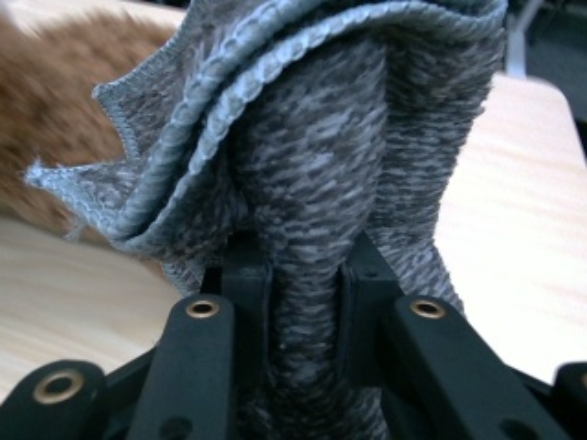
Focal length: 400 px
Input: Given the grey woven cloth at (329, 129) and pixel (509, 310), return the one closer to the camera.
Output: the grey woven cloth at (329, 129)
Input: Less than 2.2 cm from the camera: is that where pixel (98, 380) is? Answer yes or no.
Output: no
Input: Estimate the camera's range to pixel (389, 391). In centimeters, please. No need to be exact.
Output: roughly 7 cm
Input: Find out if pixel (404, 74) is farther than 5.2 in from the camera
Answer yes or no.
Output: no
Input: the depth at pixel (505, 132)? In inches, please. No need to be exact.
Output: roughly 14 in
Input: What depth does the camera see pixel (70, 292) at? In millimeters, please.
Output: roughly 227 mm
